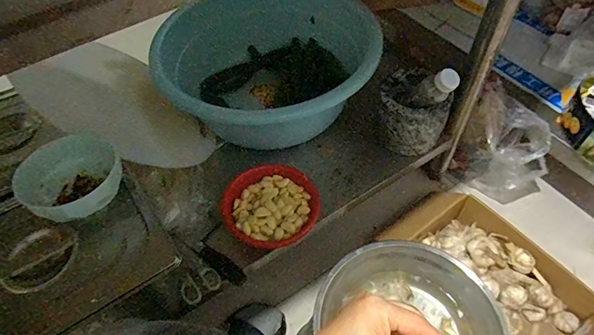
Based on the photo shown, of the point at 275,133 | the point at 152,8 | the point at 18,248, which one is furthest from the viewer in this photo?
the point at 275,133

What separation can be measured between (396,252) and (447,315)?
11.9 cm

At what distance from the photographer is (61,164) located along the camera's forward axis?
1.923ft

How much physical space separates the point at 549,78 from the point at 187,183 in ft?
3.020

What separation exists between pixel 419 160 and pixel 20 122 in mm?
799

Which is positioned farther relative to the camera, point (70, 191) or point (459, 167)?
point (459, 167)

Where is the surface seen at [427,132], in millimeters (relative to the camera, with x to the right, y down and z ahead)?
(264, -72, 799)

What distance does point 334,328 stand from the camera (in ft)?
1.050

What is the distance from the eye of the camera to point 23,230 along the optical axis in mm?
564

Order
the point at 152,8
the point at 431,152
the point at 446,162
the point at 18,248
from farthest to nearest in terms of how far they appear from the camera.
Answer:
the point at 446,162 > the point at 431,152 > the point at 18,248 > the point at 152,8

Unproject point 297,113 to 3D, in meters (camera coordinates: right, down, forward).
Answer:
(0.001, -0.103, 0.739)

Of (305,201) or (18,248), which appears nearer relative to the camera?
(18,248)

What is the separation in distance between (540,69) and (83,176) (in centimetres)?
106.9

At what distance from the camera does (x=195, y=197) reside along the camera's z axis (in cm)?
76.3

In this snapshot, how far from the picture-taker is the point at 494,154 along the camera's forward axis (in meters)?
0.843

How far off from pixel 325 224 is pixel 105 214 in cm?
42.2

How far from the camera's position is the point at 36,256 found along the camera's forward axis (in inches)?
21.79

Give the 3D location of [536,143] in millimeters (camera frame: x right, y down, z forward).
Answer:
(501, -51, 832)

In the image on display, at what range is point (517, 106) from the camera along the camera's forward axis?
84.1 cm

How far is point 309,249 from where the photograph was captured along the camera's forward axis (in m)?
0.843

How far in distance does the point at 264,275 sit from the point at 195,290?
6.34 inches

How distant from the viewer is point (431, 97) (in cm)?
74.7

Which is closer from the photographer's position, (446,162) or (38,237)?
(38,237)
